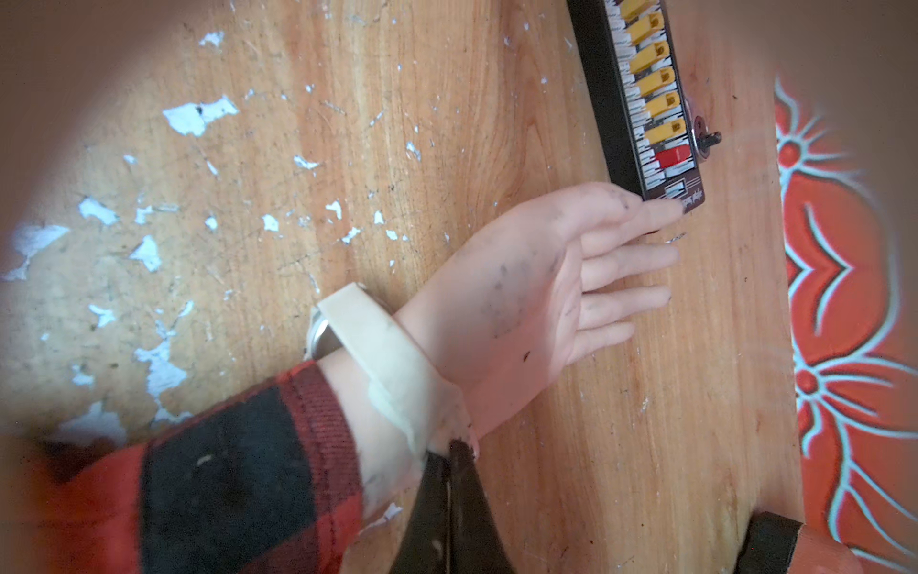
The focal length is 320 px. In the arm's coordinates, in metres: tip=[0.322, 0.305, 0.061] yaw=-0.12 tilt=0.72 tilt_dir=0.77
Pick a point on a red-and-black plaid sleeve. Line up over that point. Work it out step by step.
Red-and-black plaid sleeve: pixel (240, 493)
Where the gripper would land: (398, 416)
Error right in the picture ≈ -0.052 m
Error up in the picture ≈ 0.001 m
Picture right, in the arm's axes = (cos(yaw), sin(yaw)) = (cos(-0.12), sin(-0.12)) = (0.993, -0.120)
Picture up, in the arm's axes = (-sin(yaw), cos(yaw)) = (0.120, 0.993)
Move = error right × picture right + error up × picture up = -0.052 × (0.993, -0.120) + 0.001 × (0.120, 0.993) = (-0.052, 0.007) m
New position = tip + move = (0.322, 0.305) + (-0.052, 0.007) = (0.270, 0.312) m
Distance to move = √((-0.052)² + 0.007²) = 0.052 m
Lined up to begin with (within 0.02 m)? 0.052 ≥ 0.02, so no
